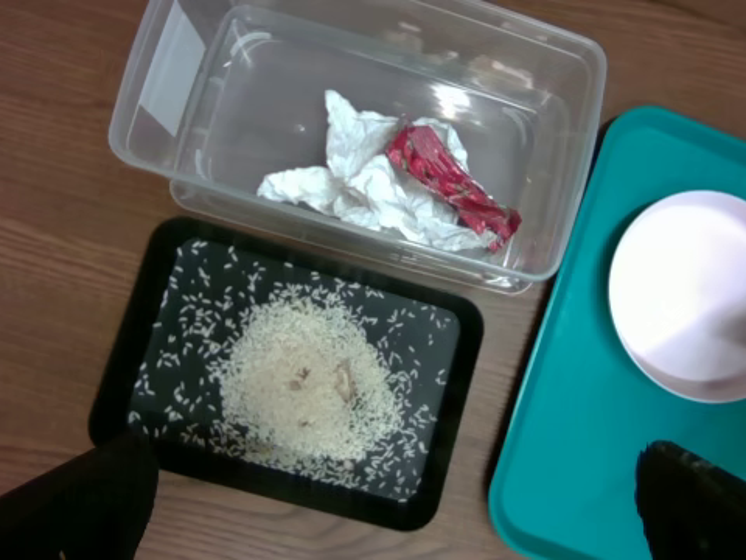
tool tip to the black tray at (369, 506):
14.1 in.
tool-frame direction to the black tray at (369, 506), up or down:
Down.
